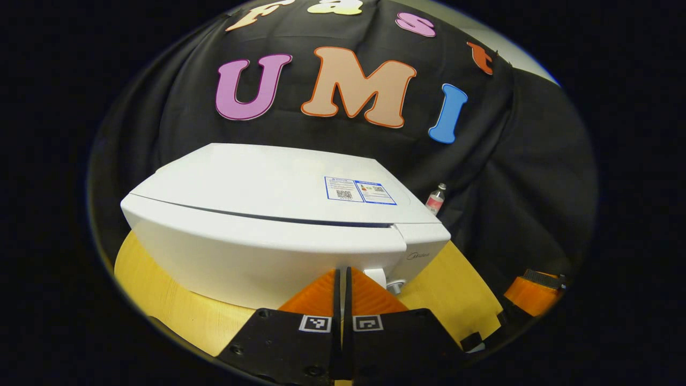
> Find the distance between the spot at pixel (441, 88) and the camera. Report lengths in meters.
0.415 m
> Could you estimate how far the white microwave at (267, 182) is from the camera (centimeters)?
18.7 cm
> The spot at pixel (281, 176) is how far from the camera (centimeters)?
20.7 cm
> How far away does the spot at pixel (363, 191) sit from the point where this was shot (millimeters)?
216 mm
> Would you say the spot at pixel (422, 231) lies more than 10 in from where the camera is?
no
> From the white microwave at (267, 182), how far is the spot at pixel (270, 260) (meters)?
0.105 m
